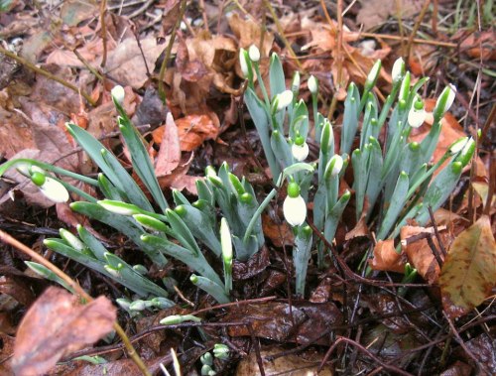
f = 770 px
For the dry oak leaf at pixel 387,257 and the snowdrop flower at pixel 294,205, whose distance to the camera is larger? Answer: The dry oak leaf.
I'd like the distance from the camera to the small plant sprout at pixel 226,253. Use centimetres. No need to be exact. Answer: 42 cm.
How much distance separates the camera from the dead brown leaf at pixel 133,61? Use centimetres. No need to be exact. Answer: 62 cm.
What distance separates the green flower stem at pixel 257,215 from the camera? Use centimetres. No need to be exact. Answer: 44 cm.
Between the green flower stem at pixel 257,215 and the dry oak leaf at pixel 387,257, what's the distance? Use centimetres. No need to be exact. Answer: 9 cm.
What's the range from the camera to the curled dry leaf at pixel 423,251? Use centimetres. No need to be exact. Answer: 46 cm.
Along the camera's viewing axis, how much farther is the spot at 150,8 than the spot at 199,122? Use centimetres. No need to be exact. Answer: 13 cm.
